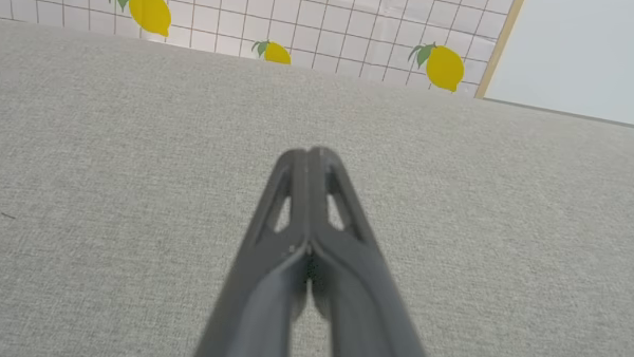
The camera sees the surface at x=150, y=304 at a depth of 23.8 cm.
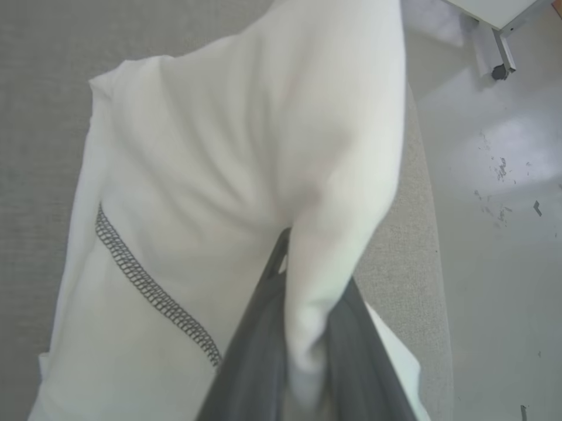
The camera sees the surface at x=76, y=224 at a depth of 15.6 cm.
